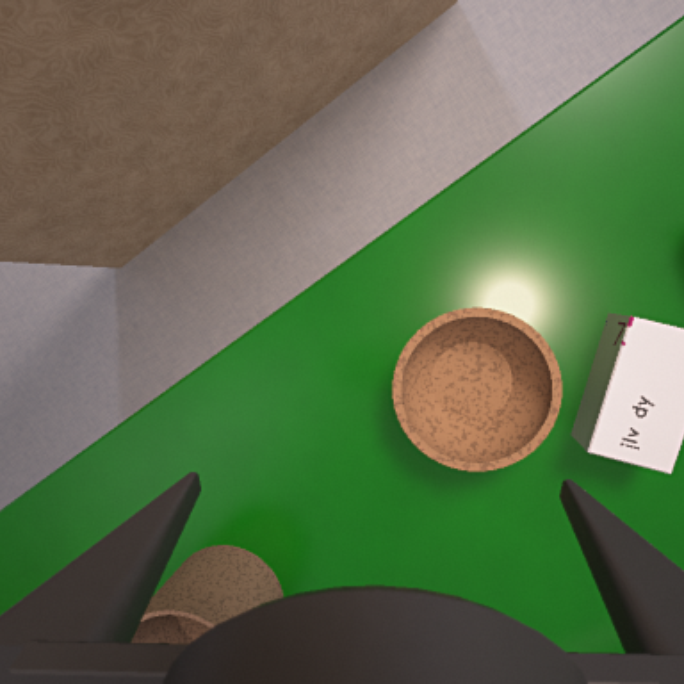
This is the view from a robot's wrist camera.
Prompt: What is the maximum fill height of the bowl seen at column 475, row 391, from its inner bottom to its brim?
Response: 0.9 inches

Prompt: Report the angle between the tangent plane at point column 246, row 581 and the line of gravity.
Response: 0°

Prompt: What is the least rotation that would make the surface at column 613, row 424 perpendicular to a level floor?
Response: 90°

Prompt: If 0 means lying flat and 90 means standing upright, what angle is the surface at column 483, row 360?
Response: 0°

